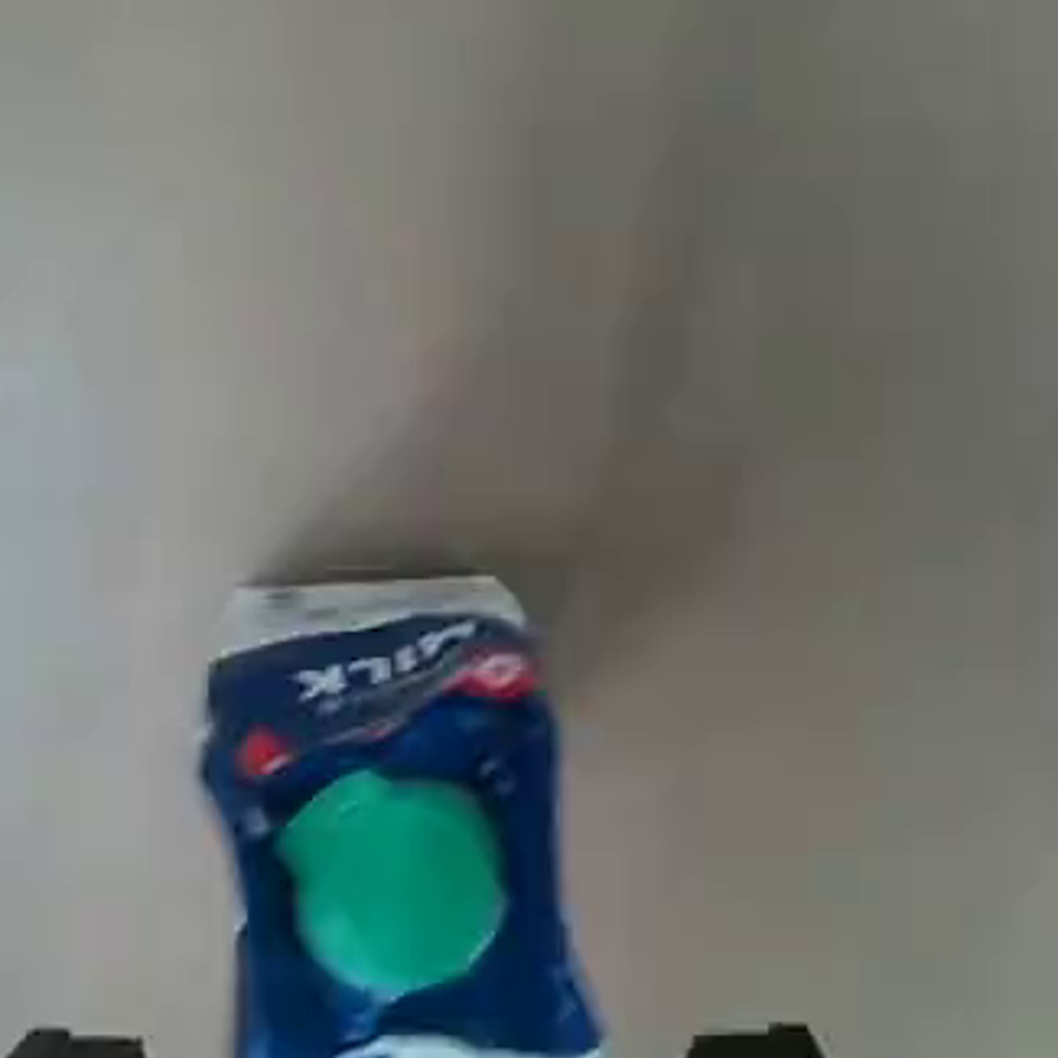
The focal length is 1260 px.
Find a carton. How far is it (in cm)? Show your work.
Location: (317, 1053)
Endpoints: (243, 902), (561, 886)
Size in pixels = √((561 - 243)² + (902 - 886)²) = 318 px
True size ≈ 5.0 cm
Depth = focal length × true size / size in pixels = 1260 × 5.0 / 318 = 19.8 cm
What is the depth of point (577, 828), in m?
0.403
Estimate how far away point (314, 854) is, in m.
0.194
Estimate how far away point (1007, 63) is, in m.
0.359
